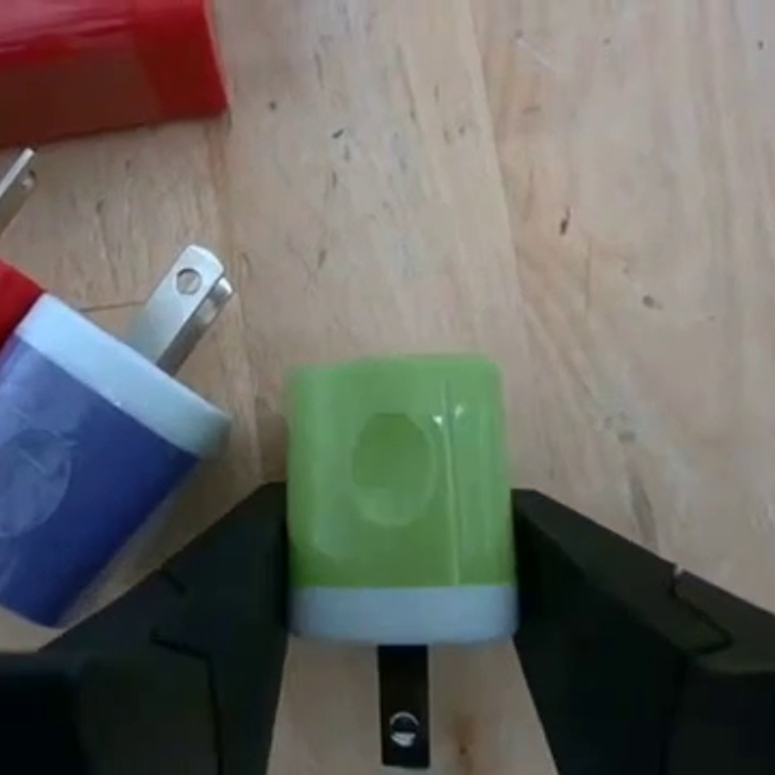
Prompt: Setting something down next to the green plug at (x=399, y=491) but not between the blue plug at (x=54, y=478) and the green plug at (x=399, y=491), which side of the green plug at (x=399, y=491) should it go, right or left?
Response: right

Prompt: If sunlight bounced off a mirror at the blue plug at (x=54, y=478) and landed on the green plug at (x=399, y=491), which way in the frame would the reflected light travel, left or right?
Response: right

